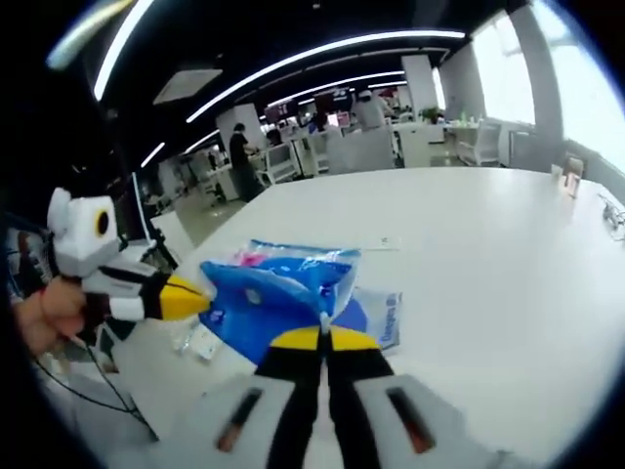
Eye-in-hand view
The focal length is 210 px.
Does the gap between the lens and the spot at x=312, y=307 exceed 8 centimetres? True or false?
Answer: true
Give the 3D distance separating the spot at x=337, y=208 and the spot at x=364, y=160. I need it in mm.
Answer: around 688 millimetres
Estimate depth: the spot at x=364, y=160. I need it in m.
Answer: around 1.213 metres
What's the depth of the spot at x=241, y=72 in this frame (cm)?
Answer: around 294.4 centimetres
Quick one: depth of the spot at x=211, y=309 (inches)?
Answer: around 6.2 inches
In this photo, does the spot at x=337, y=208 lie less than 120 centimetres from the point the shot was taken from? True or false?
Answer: true
